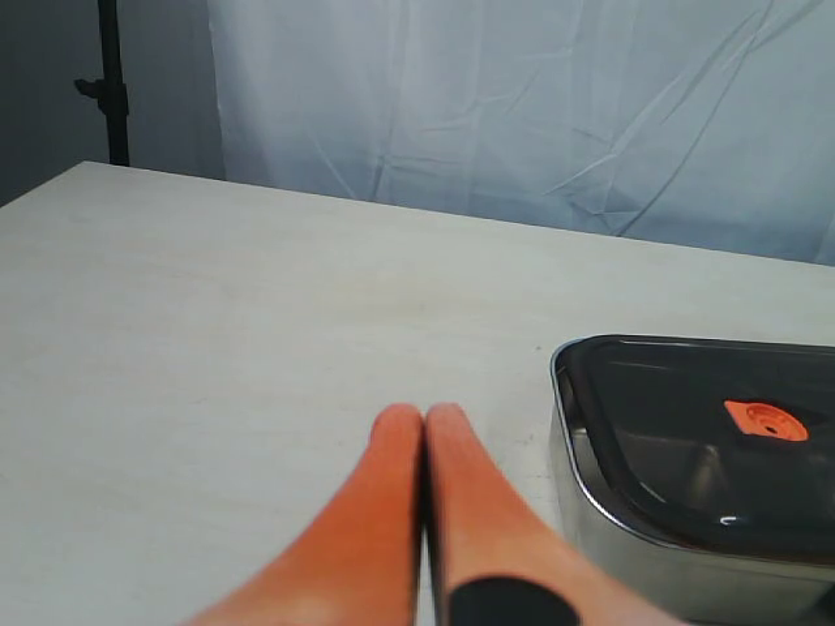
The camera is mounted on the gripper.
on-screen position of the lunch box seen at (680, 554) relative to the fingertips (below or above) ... below
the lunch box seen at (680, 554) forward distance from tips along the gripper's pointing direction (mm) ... 113
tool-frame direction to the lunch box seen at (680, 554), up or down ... down
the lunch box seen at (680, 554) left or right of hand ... right
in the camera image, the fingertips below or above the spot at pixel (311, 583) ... above
